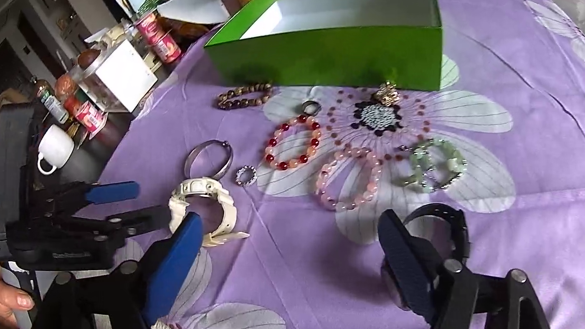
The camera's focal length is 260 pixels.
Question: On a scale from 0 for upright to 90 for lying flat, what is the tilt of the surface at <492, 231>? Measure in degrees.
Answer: 90

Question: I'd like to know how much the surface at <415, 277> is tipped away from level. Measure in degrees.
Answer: 65

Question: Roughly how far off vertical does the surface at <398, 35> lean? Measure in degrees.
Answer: 1

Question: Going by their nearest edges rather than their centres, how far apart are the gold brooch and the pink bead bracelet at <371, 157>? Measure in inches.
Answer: 2.1

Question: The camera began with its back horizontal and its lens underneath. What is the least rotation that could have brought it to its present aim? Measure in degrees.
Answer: 39

